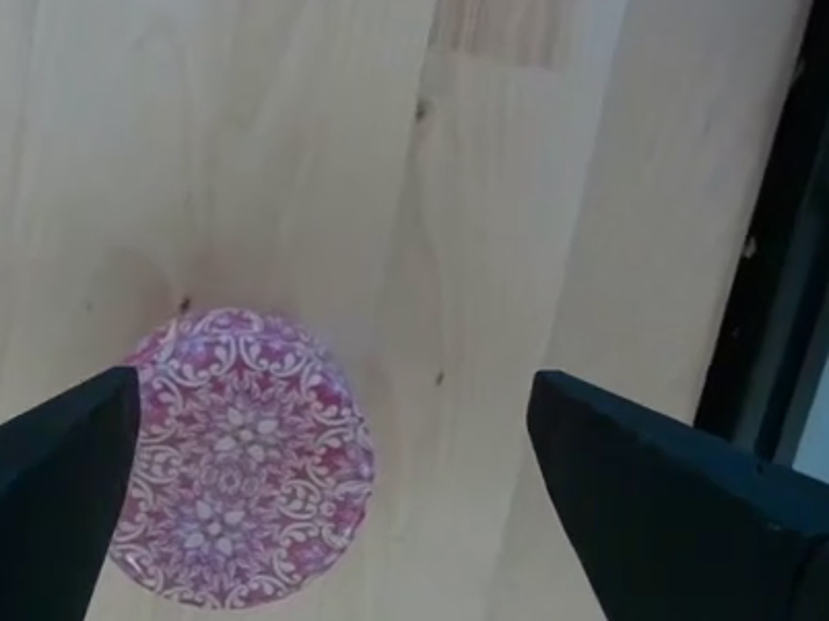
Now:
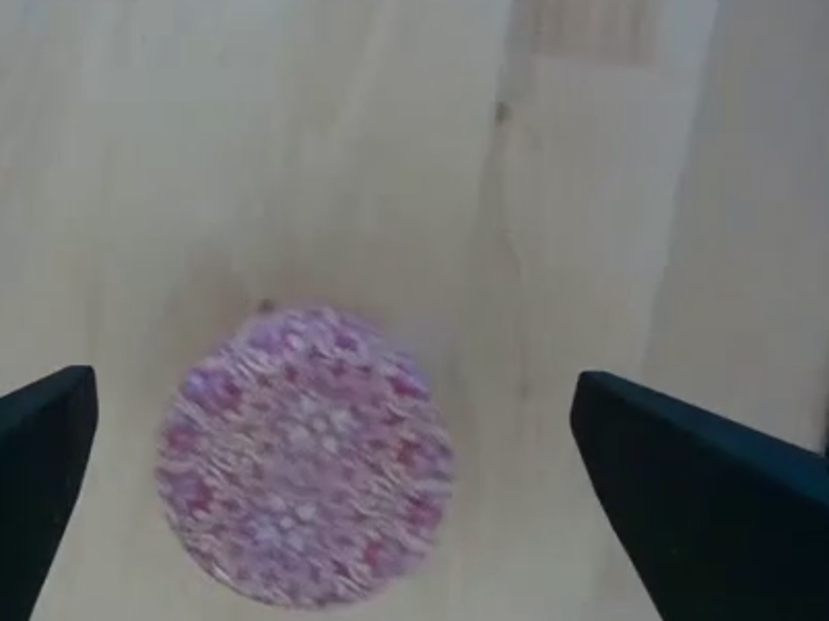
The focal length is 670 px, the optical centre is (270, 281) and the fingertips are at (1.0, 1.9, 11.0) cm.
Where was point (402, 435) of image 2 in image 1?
[326, 442]
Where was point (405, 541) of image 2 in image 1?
[328, 540]
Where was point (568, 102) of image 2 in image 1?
[486, 100]
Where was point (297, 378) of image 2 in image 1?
[224, 390]
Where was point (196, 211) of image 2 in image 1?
[110, 209]
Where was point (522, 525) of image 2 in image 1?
[434, 506]
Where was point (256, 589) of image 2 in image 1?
[184, 593]
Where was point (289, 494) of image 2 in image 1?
[216, 501]
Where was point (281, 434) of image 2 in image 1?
[208, 444]
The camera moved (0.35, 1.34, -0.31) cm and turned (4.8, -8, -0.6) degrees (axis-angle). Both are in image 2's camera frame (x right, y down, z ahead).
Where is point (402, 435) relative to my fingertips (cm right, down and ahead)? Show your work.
Match in image 1: (326, 442)
Lens distortion: small
Corrected for the turn = (326, 442) rotated by (-4.8, 8, 0.6) degrees = (423, 508)
Disparity in y = 508 - 435 = 73 px
Pixels from centre = 508 - 281 = 227 px
Depth = (focal length × move down - pixels from centre × move ahead) / disparity = (670 × 1.34 - 227 × (-0.31)) / 73 = (897.8 - (-70.37)) / 73 = 968.17 / 73 = 13.3 cm
Right of the camera = (x - centre x) × depth / focal length = (402 - 270) × 13.3 / 670 = 2.6 cm
Down from the camera = (y - centre y) × depth / focal length = (435 - 281) × 13.3 / 670 = 3.1 cm
From the fingertips = (right, down, depth) - fingertips = (2.6, 3.1, 13.3) - (1.0, 1.9, 11.0) = (1.6, 1.2, 2.3) cm
Between the fingers? no
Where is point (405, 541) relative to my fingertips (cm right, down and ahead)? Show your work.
Match in image 1: (328, 540)
Lens distortion: small
Corrected for the turn = (328, 540) rotated by (-4.8, 8, 0.6) degrees = (425, 615)
Disparity in y = 615 - 541 = 74 px
Pixels from centre = 615 - 281 = 334 px
Depth = (focal length × move down - pixels from centre × move ahead) / disparity = (670 × 1.34 - 334 × (-0.31)) / 74 = (897.8 - (-103.54)) / 74 = 1001.34 / 74 = 13.5 cm
Right of the camera = (x - centre x) × depth / focal length = (405 - 270) × 13.5 / 670 = 2.7 cm
Down from the camera = (y - centre y) × depth / focal length = (541 - 281) × 13.5 / 670 = 5.2 cm
From the fingertips = (right, down, depth) - fingertips = (2.7, 5.2, 13.5) - (1.0, 1.9, 11.0) = (1.7, 3.3, 2.5) cm
Between the fingers? no
